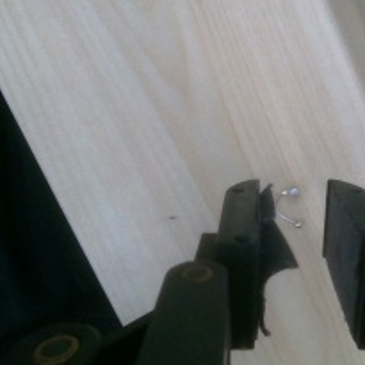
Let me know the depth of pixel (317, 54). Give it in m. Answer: 0.127
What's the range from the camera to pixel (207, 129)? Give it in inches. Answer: 5.5
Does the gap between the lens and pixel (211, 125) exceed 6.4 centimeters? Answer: yes
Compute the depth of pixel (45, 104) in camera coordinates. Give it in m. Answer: 0.151
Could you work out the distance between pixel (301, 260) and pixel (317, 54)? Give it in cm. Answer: 7.4
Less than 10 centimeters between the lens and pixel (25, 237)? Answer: no
